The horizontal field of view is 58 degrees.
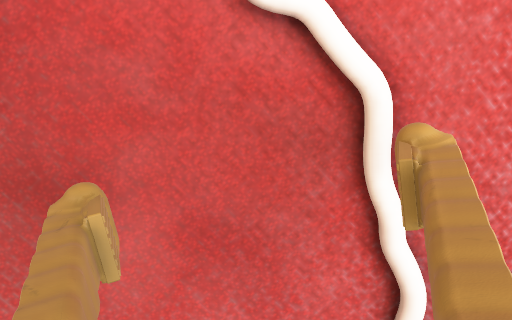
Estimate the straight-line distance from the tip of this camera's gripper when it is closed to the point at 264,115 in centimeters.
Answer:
5.5

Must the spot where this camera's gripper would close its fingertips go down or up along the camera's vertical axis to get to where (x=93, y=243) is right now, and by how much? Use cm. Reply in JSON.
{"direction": "down", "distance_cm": 2.0}

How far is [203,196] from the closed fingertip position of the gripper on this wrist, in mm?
56

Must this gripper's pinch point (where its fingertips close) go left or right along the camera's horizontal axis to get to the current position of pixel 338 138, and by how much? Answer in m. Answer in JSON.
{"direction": "right", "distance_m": 0.050}

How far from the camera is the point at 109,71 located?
257 mm

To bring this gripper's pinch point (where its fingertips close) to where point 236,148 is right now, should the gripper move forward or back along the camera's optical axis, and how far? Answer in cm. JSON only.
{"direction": "forward", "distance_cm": 4.0}

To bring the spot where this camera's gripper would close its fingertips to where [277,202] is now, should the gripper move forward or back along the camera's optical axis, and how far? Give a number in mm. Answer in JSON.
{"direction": "forward", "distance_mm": 50}

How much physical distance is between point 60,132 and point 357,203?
18.1 centimetres

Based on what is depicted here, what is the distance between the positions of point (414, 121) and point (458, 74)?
0.119 ft

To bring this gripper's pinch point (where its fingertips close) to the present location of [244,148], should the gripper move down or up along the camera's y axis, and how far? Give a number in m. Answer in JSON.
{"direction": "up", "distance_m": 0.022}

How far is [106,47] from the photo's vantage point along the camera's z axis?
0.253m

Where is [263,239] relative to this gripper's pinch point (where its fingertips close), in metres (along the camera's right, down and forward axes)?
(0.006, 0.035, 0.056)

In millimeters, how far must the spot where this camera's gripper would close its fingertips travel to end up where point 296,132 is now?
56

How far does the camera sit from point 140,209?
0.279 meters

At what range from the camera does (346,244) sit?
294mm

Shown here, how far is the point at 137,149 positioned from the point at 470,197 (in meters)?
0.184

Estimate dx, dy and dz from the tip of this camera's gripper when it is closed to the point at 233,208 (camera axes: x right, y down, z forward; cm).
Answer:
(-1.3, 1.4, 4.9)

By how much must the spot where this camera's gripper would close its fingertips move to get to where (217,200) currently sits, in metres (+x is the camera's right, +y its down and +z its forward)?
(-0.022, 0.009, 0.047)

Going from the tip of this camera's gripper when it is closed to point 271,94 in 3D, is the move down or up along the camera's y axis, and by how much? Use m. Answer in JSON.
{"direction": "up", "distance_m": 0.053}

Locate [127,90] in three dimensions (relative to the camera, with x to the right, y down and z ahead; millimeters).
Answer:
(-72, -39, 260)
